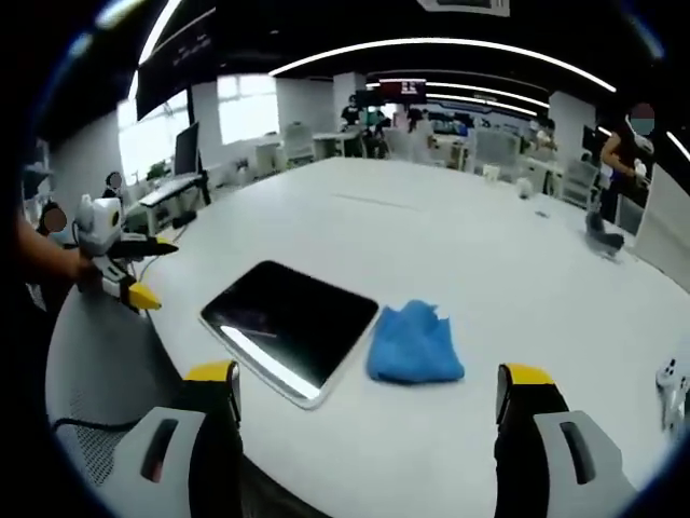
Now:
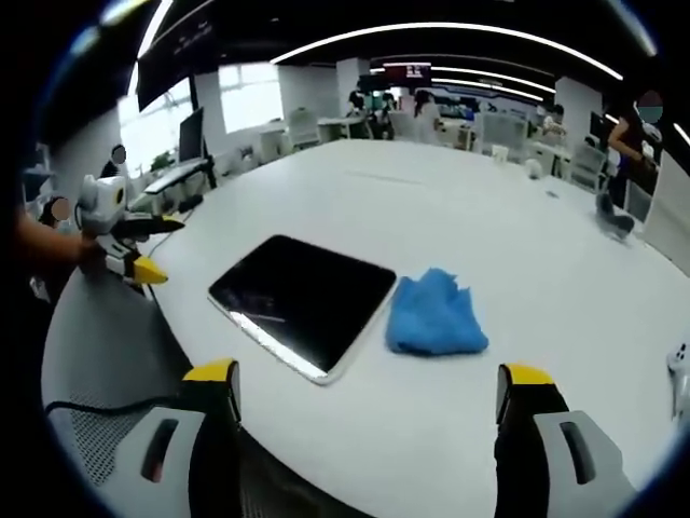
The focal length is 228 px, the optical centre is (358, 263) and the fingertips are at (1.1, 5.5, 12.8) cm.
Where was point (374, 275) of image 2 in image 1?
[357, 305]
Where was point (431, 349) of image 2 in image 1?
[411, 378]
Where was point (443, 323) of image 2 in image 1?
[422, 353]
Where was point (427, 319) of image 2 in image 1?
[407, 350]
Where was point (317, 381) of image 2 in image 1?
[302, 406]
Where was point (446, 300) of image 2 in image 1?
[426, 331]
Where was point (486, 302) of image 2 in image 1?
[469, 326]
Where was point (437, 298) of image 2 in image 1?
[417, 328]
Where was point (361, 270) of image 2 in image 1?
[345, 299]
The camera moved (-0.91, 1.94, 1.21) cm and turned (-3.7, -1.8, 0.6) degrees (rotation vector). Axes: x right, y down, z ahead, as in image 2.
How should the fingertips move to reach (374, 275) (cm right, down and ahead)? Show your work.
Same point in image 1: (357, 305)
Lens distortion: small
With the camera's turn undone = (357, 305) rotated by (3.7, 1.8, -0.6) degrees = (365, 290)
Disparity in y = 290 - 275 = 15 px
Pixels from centre = 290 - 263 = 27 px
Depth = (focal length * move down - pixels from centre * move ahead) / disparity = (228 * 1.94 - 27 * 1.21) / 15 = (442.32 - 32.67) / 15 = 409.65 / 15 = 27.3 cm
Right of the camera = (x - centre x) * depth / focal length = (374 - 358) * 27.3 / 228 = 1.9 cm
Down from the camera = (y - centre y) * depth / focal length = (275 - 263) * 27.3 / 228 = 1.4 cm
Offset = (right, down, depth) - fingertips = (1.9, 1.4, 27.3) - (1.1, 5.5, 12.8) = (0.8, -4.1, 14.5) cm
Between the fingers? no
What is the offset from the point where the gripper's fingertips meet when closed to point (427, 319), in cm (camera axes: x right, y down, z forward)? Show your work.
Same point in image 1: (407, 350)
Lens distortion: too large to triangulate
Depth by eye ≈ 20.2 cm
Right of the camera ≈ 6.5 cm
Down from the camera ≈ 5.3 cm
Offset = (right, down, depth) - fingertips = (6.5, 5.3, 20.2) - (1.1, 5.5, 12.8) = (5.4, -0.2, 7.4) cm
Between the fingers? no
